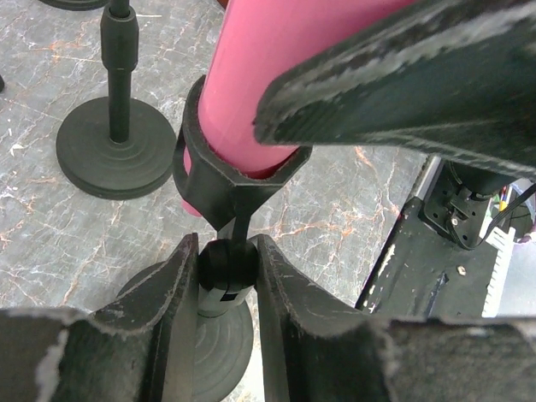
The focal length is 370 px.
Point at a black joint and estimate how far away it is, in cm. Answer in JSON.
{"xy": [119, 27], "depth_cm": 22.6}
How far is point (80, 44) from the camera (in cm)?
39.8
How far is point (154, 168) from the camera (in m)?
0.337
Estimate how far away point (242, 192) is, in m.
0.104
